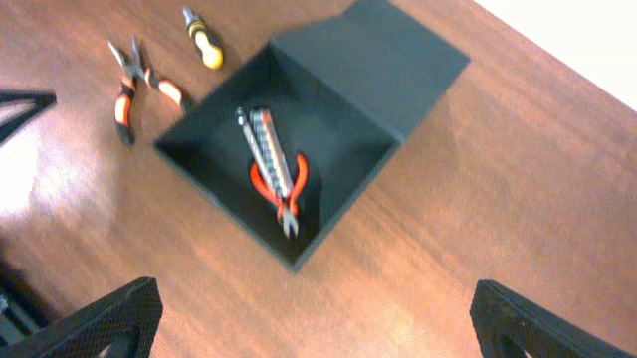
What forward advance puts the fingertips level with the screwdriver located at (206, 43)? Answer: Approximately 39.7cm.
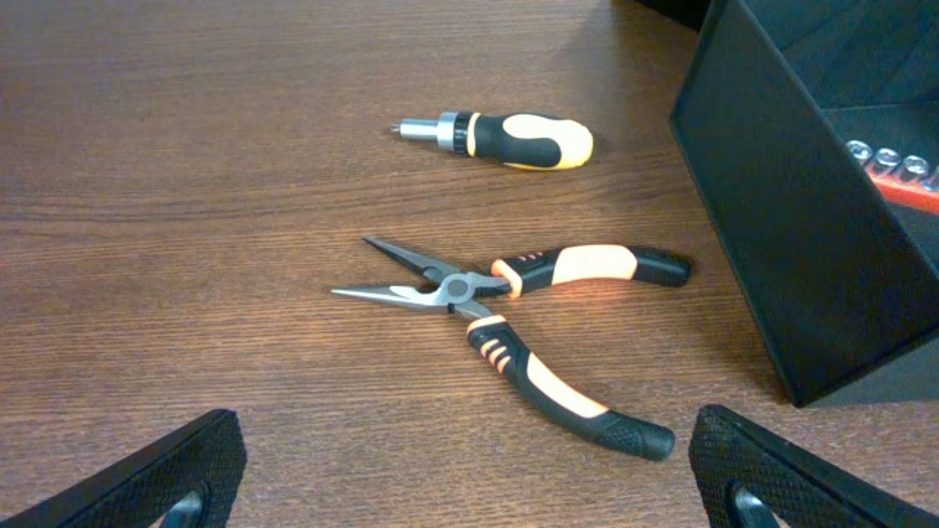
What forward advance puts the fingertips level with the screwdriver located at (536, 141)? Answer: Approximately 18.3cm.
